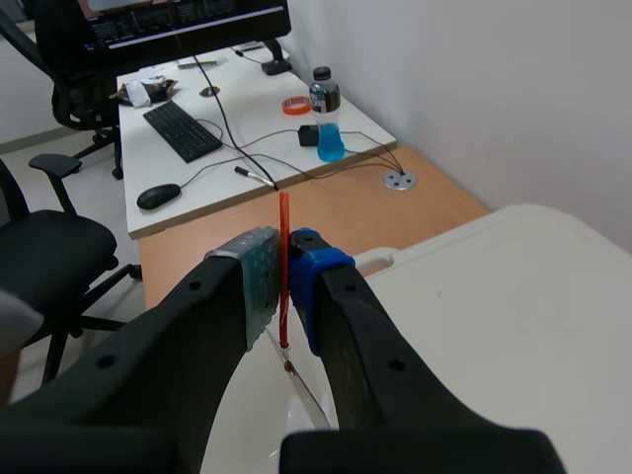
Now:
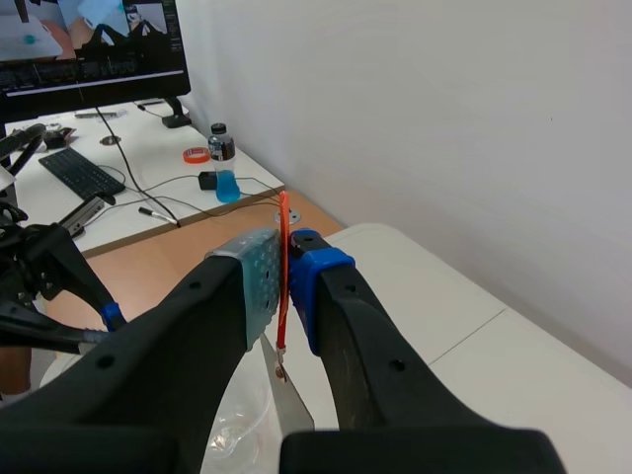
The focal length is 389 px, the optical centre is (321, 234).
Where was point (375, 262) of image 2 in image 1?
[542, 267]
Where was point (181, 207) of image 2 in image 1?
[278, 167]
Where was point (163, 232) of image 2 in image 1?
[259, 196]
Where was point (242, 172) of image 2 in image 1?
[347, 125]
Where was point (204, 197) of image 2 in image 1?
[305, 156]
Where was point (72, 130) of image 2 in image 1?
[174, 82]
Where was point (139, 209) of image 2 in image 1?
[235, 169]
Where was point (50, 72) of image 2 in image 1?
[148, 19]
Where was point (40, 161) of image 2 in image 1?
[145, 116]
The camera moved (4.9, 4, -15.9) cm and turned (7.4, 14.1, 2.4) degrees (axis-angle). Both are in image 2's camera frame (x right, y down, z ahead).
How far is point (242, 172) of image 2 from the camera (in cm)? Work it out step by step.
In image 1: (347, 125)
Lens distortion: small
With the camera's turn undone = (347, 125) rotated by (-7.4, -14.1, -2.4) degrees = (247, 178)
Shift in y = 178 - 172 = 6 px, too small to triangulate
Depth ≈ 126.7 cm
